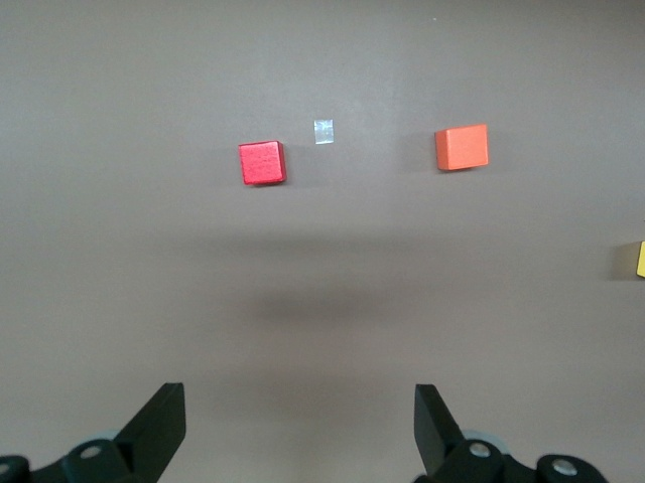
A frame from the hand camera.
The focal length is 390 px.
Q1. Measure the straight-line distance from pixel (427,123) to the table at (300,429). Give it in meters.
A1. 0.487 m

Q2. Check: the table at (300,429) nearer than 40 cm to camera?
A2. nope

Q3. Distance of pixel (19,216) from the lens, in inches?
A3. 21.1 in

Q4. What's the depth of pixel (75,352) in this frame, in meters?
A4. 0.575 m

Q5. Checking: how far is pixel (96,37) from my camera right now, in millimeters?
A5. 490 mm

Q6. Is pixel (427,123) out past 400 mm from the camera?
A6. yep

